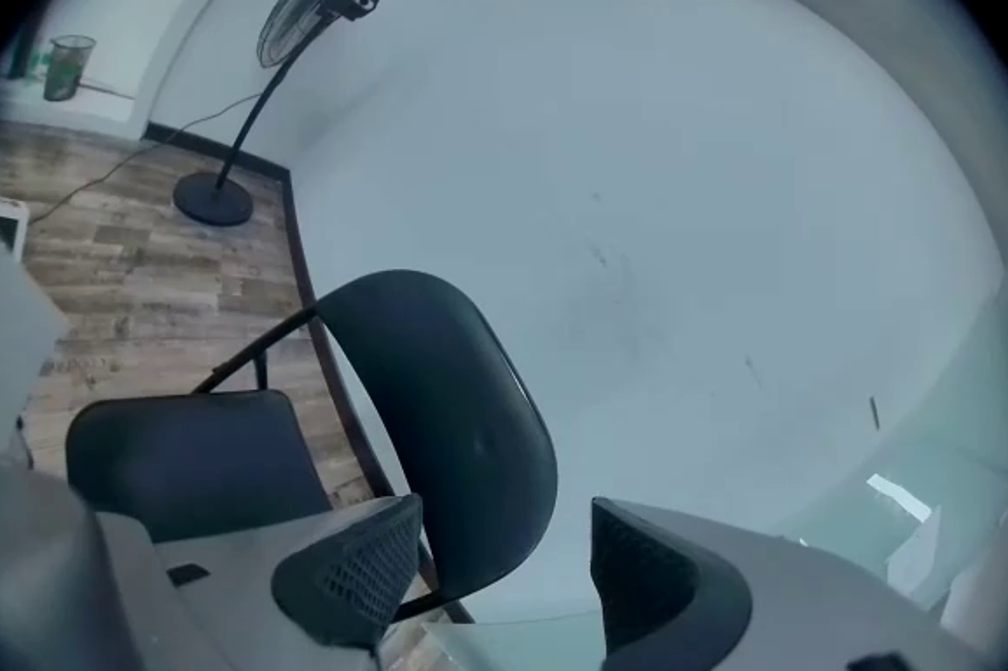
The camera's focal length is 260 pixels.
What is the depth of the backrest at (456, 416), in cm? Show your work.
Physical span ~ 17.4 cm
Endpoints: (393, 444), (524, 388)
Span in pixels = sqrt((524 - 393)**2 + (444 - 388)**2) = 142 px
Distance = focal length * physical span / span in pixels = 260 * 17.4 / 142 = 31.9 cm
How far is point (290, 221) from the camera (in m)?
1.10
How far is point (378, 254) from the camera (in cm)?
80.5
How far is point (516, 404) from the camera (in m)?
0.30
